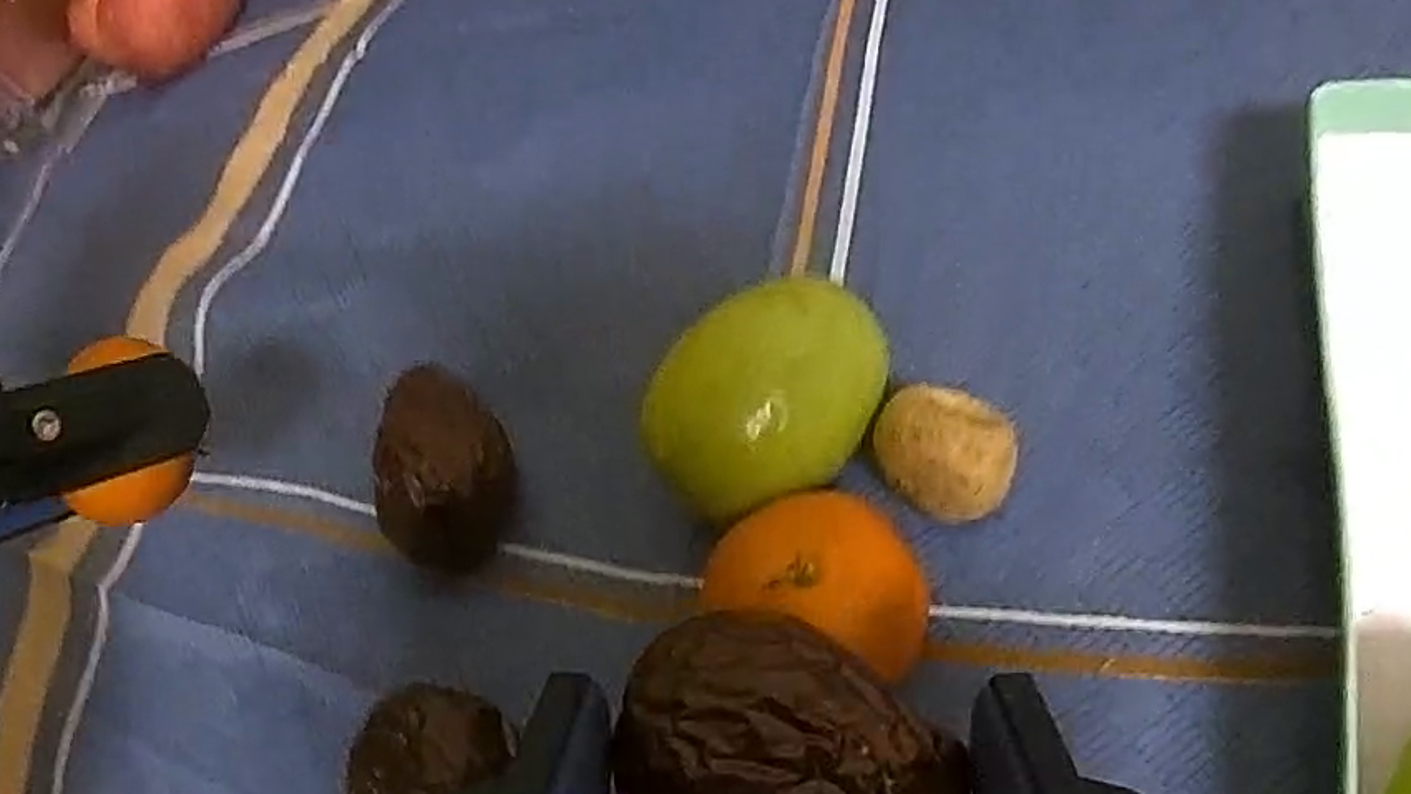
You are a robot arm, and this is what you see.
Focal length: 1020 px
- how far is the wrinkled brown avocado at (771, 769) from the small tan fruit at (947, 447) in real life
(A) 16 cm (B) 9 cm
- B
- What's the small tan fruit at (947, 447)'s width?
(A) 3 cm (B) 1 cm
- A
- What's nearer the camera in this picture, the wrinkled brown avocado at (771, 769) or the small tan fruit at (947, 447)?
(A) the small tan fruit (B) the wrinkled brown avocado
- B
